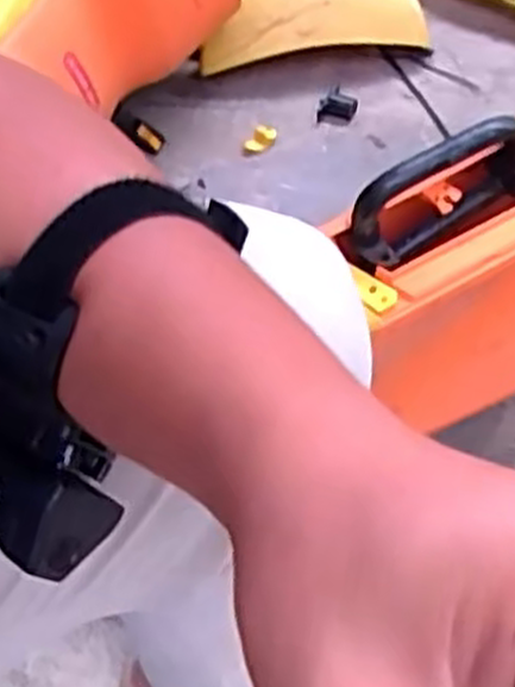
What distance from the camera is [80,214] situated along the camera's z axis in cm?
26.6

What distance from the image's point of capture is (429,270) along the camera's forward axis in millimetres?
633

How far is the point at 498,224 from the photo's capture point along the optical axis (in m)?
0.628

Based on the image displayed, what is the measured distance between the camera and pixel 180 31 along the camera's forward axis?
98.9 cm

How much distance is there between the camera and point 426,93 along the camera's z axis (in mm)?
1207

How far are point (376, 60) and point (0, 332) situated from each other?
3.385ft

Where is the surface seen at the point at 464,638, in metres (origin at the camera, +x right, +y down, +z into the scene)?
(0.035, 0.049, 0.159)

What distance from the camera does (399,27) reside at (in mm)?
1186

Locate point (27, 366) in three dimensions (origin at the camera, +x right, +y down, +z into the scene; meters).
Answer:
(-0.064, 0.006, 0.266)

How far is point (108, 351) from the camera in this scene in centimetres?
24.6

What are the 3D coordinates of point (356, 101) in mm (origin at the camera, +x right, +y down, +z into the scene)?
(125, -306, 1152)

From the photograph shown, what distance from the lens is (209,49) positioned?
1.189 metres

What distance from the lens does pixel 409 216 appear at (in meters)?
0.665
